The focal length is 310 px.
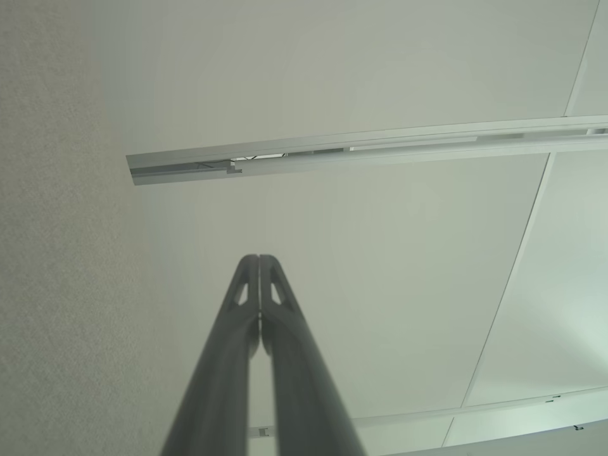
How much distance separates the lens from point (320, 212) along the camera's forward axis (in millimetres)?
775

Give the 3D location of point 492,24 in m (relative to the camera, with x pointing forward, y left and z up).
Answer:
(0.661, -0.374, 0.406)

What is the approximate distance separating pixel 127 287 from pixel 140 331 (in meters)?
0.05

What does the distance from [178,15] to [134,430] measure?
0.65 metres

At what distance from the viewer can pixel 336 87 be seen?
0.65m

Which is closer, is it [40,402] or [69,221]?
[40,402]

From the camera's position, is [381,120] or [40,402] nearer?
[40,402]

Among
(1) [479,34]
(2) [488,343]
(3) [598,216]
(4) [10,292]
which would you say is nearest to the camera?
(4) [10,292]

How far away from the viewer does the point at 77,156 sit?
0.22 m

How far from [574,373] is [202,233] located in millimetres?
1472

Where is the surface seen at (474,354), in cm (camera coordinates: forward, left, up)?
(108.5, -57.0, -42.6)

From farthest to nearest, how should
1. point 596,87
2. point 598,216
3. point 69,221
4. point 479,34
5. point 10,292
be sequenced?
point 598,216 > point 596,87 > point 479,34 > point 69,221 > point 10,292

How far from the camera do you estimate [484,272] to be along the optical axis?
3.082ft

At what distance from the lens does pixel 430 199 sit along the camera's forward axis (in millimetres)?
814

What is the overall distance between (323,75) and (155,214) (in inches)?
18.90

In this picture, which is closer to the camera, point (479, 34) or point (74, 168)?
point (74, 168)

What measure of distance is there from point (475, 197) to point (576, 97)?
0.983 ft

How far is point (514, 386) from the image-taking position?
1202 mm

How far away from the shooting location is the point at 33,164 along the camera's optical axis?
170 mm

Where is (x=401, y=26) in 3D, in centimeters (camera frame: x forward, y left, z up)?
(63.1, -18.7, 38.9)

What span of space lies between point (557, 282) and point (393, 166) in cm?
68.5

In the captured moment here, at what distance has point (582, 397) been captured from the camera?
1.28m

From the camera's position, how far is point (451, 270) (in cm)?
91.6
